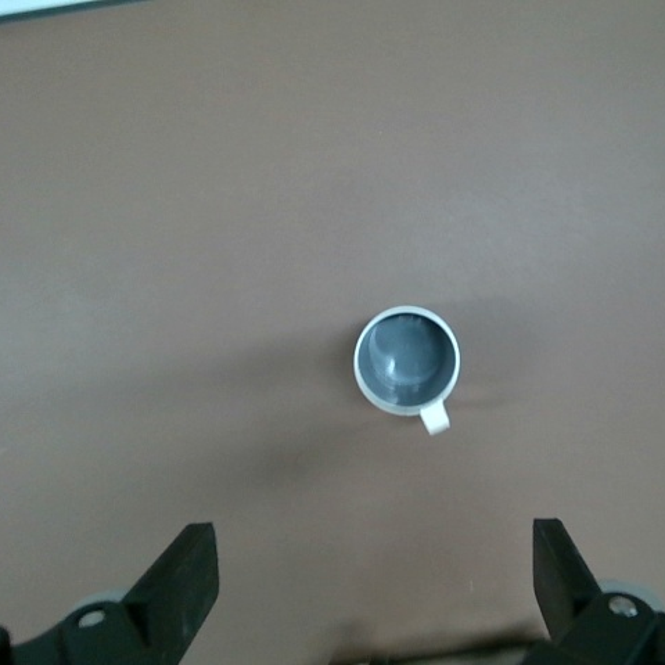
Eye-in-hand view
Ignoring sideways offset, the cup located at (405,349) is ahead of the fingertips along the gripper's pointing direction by 0.341 m.
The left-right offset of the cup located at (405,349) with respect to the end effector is 0.009 m right.
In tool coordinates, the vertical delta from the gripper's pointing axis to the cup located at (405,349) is 0.006 m up.
